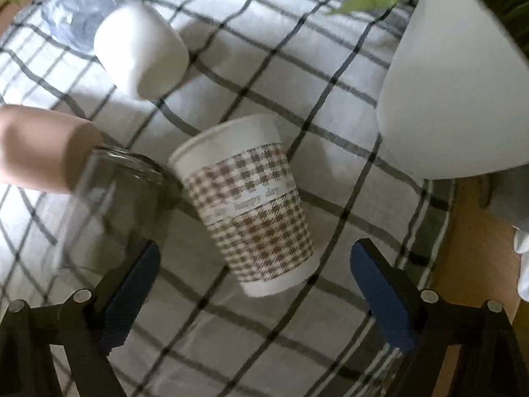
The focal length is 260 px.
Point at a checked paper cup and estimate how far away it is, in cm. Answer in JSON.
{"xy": [250, 205], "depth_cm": 12.9}
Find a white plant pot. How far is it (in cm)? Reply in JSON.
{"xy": [467, 90], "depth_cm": 9.2}
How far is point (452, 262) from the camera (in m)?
0.180
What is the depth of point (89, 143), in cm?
16.1
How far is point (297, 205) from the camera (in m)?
0.143
